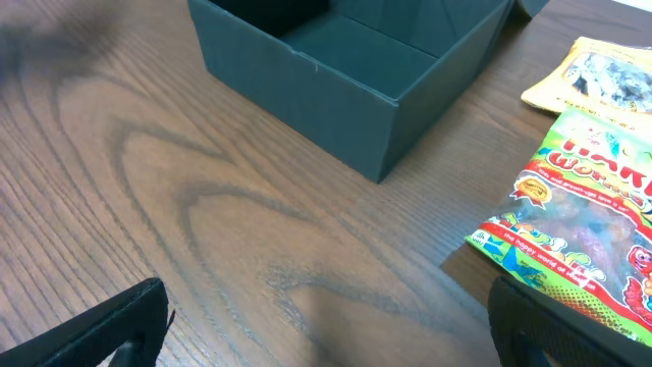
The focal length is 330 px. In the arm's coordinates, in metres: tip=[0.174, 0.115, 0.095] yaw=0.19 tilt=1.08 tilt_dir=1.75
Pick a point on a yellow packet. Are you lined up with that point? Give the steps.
Yellow packet: at (598, 83)
Where the gripper would land if it went straight down: (319, 366)
Gap right in the image ≈ 0.247 m
Gap up in the image ≈ 0.222 m
Image right, in the arm's axes = (cos(yaw), sin(yaw)) = (cos(0.19), sin(0.19)) = (0.982, 0.189)
Image up, in the arm's axes = (-sin(yaw), cos(yaw)) = (-0.189, 0.982)
Move = gap right × image right + gap up × image up = 0.247 × (0.982, 0.189) + 0.222 × (-0.189, 0.982) = (0.201, 0.265) m
Goal = tip + move = (0.174, 0.115) + (0.201, 0.265) = (0.375, 0.380) m
Distance to move = √(0.201² + 0.265²) = 0.333 m
Lined up (within 0.02 m)? 0.333 ≥ 0.02, so no
